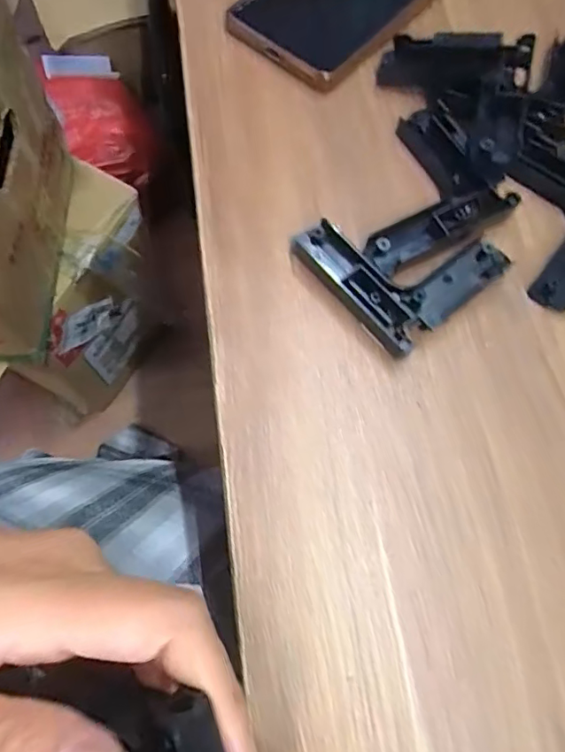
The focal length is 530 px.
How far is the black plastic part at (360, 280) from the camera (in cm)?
23.5
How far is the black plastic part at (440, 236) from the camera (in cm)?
24.5
